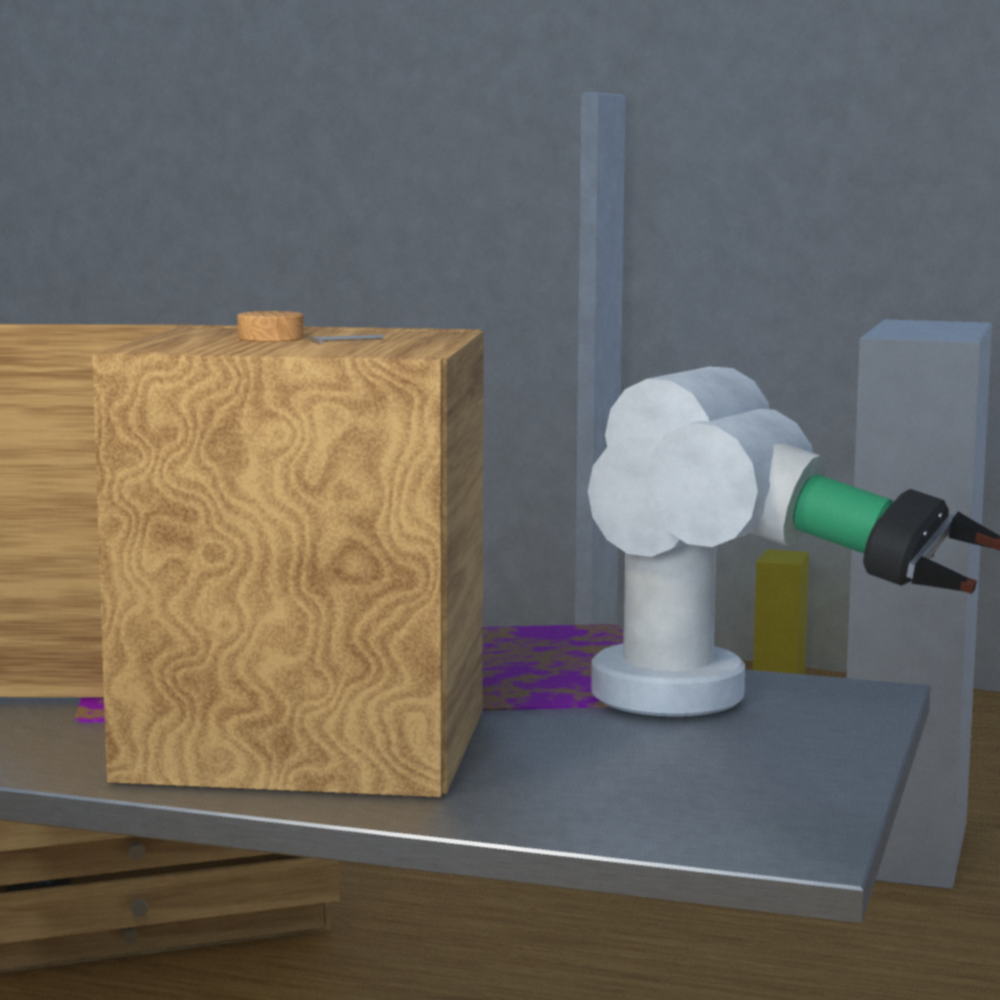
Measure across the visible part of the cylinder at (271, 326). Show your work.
Real size ≈ 5.3 cm
Edges: (238, 326), (303, 326)
Size in the image = 303 − 238 = 65 px
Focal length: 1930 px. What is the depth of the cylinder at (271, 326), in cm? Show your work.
Depth = focal length × real size / size in the image = 1930 × 5.3 / 65 = 157.4 cm
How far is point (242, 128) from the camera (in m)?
5.409
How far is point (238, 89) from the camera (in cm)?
539.4
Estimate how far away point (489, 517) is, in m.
5.267
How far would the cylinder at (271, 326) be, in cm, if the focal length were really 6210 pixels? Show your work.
Depth = focal length × real size / size in the image = 6210 × 5.3 / 65 = 506.4 cm
